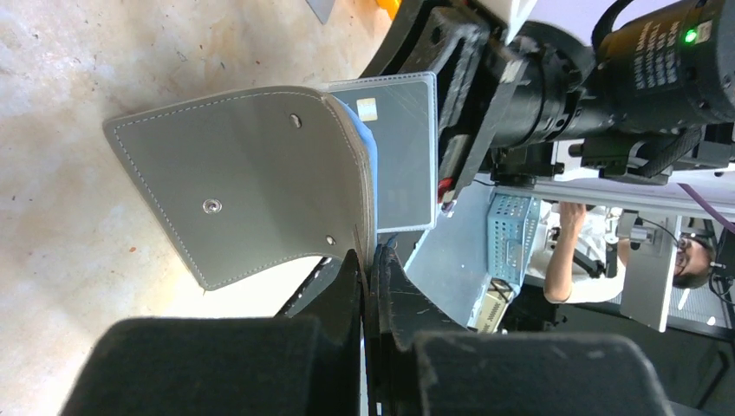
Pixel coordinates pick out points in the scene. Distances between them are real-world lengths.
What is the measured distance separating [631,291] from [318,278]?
1029mm

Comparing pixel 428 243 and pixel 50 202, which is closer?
pixel 50 202

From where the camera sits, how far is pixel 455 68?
0.538ft

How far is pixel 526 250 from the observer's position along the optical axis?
2.838 ft

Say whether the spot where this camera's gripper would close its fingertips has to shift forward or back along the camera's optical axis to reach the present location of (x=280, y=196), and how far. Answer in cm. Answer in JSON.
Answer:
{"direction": "forward", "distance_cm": 2.0}

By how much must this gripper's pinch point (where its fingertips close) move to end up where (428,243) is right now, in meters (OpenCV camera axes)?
(0.077, 0.030, 0.378)

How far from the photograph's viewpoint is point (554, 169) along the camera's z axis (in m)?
0.428

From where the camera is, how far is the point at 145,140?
160mm

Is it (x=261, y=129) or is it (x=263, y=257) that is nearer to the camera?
(x=261, y=129)

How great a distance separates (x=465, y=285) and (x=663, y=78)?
633 mm

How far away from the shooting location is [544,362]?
0.032 meters

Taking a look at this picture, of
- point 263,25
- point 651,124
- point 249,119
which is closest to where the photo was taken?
point 249,119

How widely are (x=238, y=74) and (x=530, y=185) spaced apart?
0.368m

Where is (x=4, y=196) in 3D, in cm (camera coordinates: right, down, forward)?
(-13.2, -0.4, 13.2)

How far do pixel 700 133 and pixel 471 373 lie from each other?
0.939 ft

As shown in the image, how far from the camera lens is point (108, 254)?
0.166m

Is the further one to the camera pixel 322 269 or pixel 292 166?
pixel 322 269

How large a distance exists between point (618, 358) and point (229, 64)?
0.727ft

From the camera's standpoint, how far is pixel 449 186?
0.207m

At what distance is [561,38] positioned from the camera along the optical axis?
19.3 centimetres

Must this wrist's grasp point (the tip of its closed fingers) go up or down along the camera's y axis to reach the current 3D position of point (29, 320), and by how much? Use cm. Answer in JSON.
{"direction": "down", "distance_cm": 2.4}

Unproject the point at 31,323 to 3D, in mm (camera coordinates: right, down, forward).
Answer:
(-134, 45, 145)

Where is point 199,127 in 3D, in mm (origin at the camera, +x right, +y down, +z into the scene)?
(-74, -34, 160)

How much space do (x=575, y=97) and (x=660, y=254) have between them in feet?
3.110

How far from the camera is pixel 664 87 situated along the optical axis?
0.164m

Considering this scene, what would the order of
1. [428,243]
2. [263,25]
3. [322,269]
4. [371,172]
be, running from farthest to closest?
[428,243] > [322,269] > [263,25] > [371,172]

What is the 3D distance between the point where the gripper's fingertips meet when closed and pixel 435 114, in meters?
0.066
